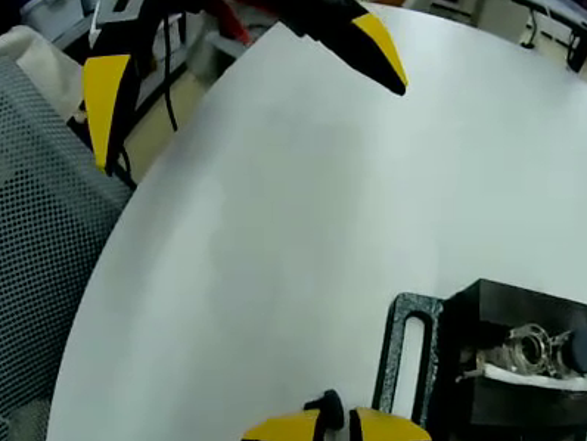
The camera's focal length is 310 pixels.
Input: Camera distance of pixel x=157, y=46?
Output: ~148.8 cm
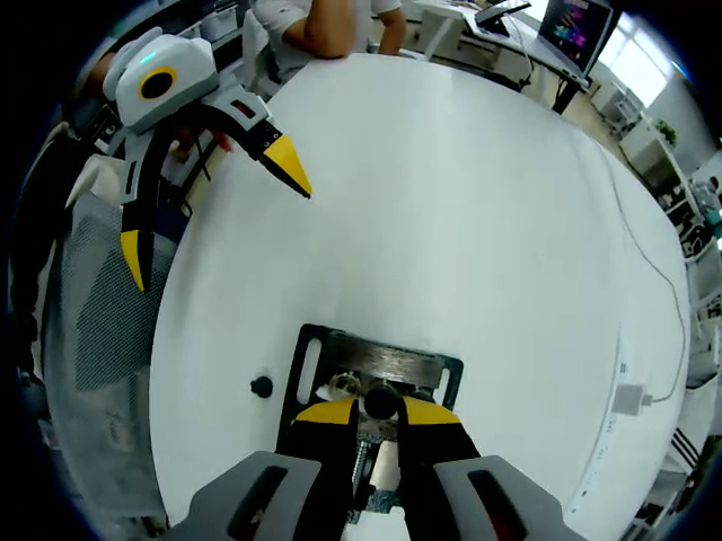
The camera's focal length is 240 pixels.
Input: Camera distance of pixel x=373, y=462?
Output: ~14.1 cm
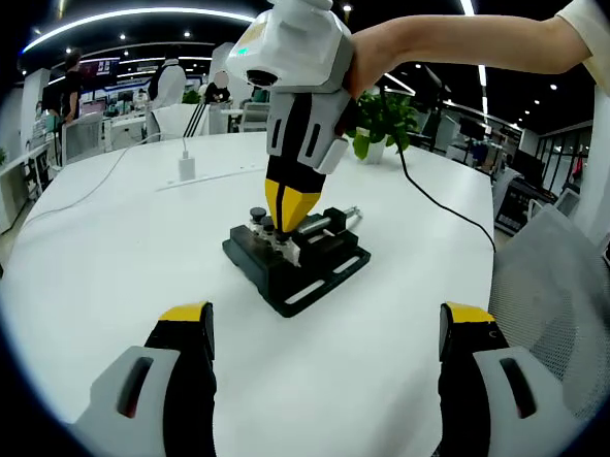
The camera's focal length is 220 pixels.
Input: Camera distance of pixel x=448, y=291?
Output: ~24.2 cm
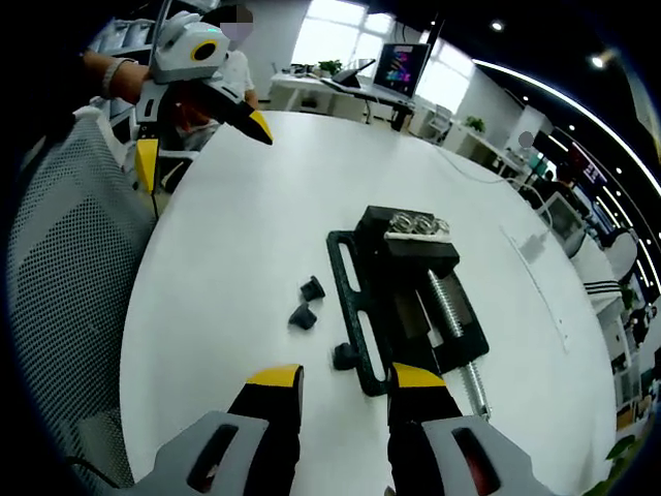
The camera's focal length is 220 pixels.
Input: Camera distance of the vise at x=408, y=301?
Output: ~15.4 cm
